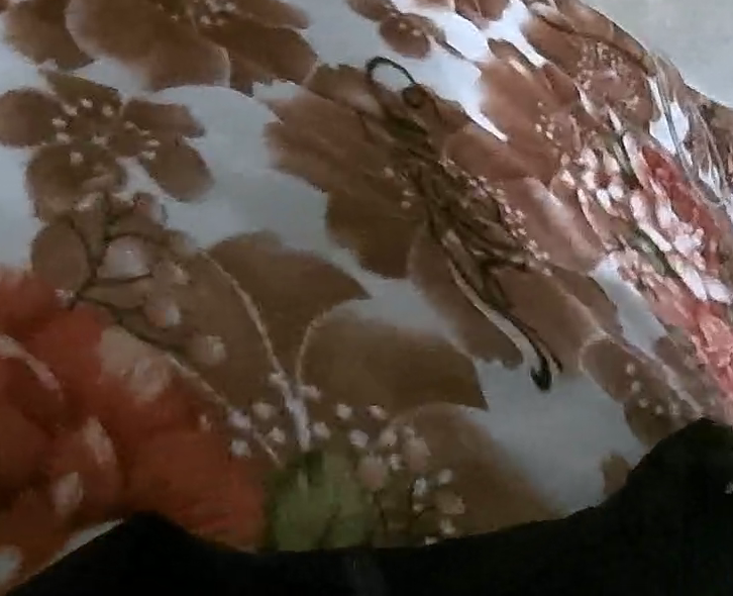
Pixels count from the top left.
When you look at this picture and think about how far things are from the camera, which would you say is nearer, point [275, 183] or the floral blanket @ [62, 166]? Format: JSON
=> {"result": "floral blanket @ [62, 166]"}
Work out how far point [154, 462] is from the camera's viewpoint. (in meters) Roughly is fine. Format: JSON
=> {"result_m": 0.13}
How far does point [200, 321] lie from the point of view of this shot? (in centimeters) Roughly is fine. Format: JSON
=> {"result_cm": 17}
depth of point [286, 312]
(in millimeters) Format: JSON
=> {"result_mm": 191}
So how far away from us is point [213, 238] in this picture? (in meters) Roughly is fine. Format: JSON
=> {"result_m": 0.19}
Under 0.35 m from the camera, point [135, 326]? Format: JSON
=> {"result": true}
